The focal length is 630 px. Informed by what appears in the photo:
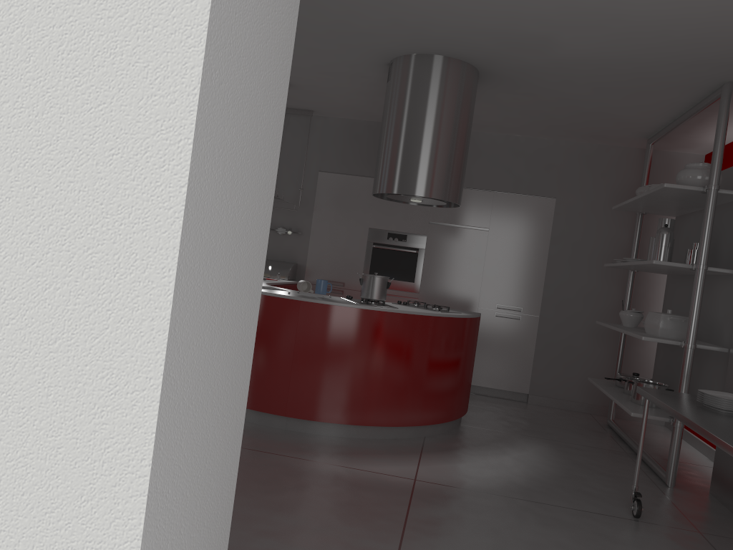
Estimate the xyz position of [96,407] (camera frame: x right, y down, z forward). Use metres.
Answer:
(-0.29, 0.14, 0.68)

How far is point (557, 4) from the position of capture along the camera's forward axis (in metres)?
3.25

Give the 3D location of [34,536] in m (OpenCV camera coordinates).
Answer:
(-0.36, 0.29, 0.69)

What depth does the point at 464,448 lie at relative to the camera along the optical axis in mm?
4312

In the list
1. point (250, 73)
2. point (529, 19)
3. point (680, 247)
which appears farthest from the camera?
point (680, 247)

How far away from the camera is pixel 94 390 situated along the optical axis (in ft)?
2.24

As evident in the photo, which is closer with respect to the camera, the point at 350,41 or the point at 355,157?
the point at 350,41

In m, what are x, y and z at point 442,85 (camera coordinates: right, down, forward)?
(0.51, -1.27, 4.25)

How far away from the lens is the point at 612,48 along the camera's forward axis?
3.72 metres

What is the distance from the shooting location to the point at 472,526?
298 centimetres

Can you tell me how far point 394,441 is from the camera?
4.25m

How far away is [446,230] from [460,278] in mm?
502

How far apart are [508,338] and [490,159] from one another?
178cm

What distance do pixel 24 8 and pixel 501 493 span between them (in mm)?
3370

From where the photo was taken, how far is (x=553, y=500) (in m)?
3.51

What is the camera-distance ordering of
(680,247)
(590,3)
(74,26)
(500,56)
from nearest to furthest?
(74,26) → (590,3) → (500,56) → (680,247)

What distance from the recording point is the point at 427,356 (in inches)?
172

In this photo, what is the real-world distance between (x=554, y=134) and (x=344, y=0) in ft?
10.2

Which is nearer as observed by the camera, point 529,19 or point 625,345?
point 529,19

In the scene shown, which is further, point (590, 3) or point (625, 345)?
point (625, 345)

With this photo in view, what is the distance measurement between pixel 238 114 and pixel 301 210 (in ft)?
19.2

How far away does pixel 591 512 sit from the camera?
340 cm

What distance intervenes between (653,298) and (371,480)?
3.90 metres
